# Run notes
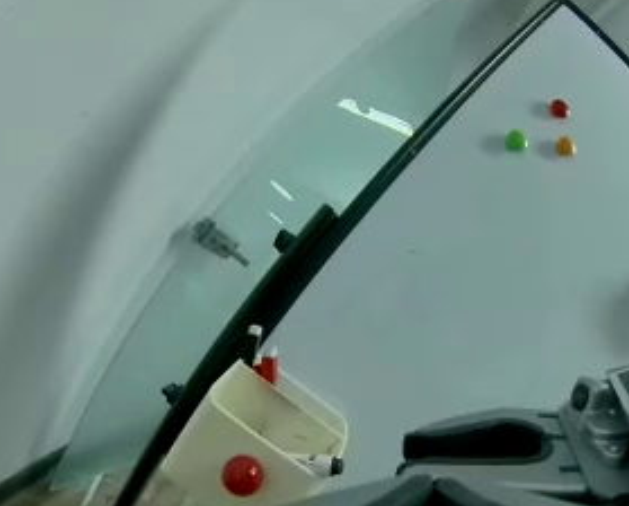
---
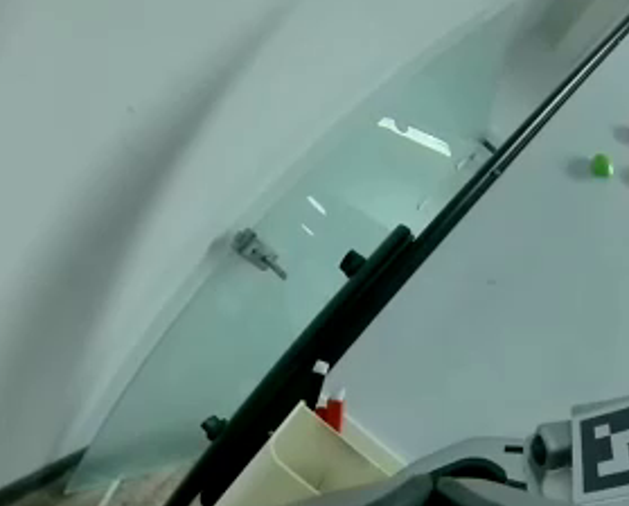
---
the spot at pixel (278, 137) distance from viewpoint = 852 millimetres
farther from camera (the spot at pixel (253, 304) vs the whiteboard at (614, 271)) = the spot at pixel (253, 304)
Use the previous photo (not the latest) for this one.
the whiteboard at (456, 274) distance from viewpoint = 345 millimetres
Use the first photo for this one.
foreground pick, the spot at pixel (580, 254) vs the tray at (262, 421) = the tray at (262, 421)
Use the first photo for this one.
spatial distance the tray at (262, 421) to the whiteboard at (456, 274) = 244 millimetres
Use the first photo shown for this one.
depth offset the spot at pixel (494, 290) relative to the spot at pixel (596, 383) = 192 millimetres
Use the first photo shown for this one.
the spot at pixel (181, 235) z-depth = 1021 millimetres
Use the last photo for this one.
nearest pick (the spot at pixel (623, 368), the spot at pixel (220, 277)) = the spot at pixel (623, 368)
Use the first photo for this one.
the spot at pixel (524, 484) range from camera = 120 millimetres
